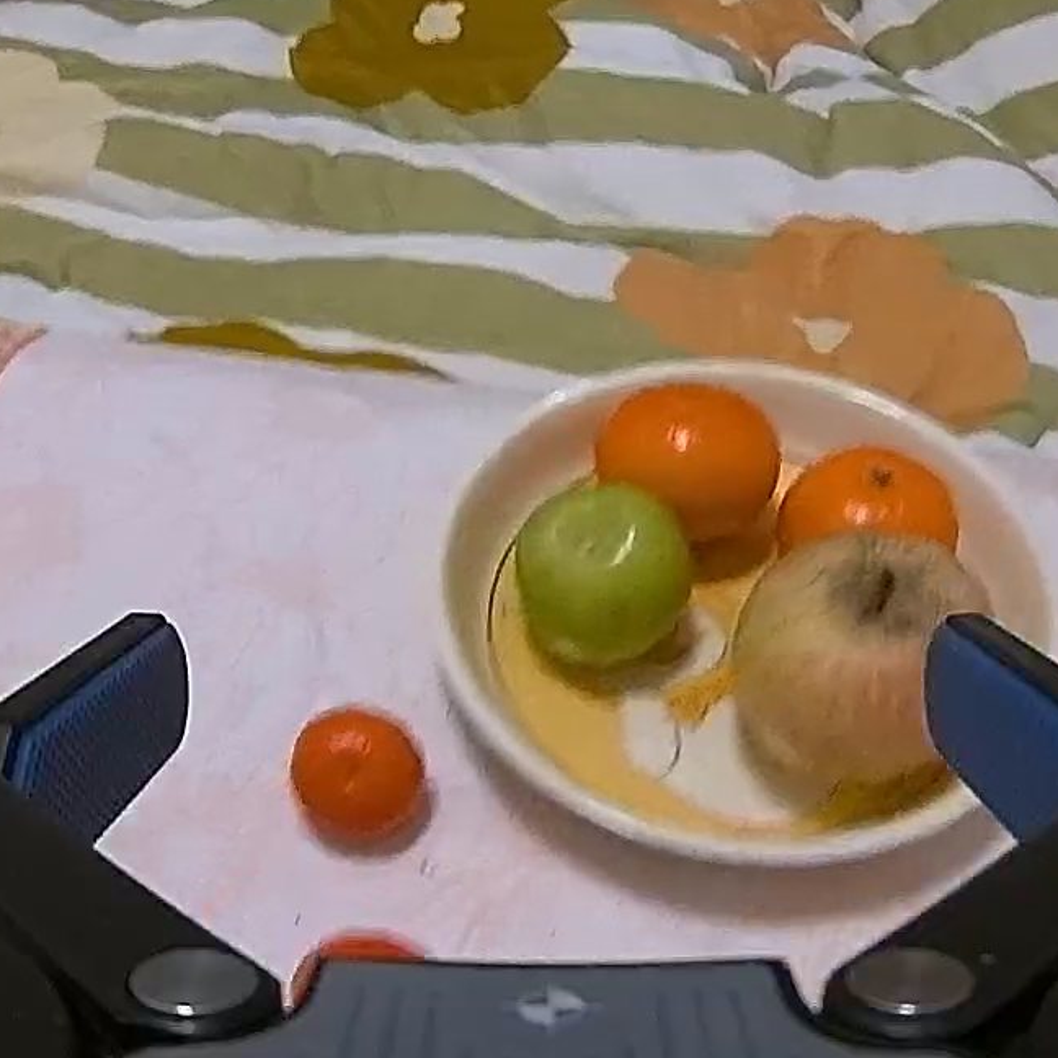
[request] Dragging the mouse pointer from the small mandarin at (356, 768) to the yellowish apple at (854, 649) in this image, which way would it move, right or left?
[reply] right
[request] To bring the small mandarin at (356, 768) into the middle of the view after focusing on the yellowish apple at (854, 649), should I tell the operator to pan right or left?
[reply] left
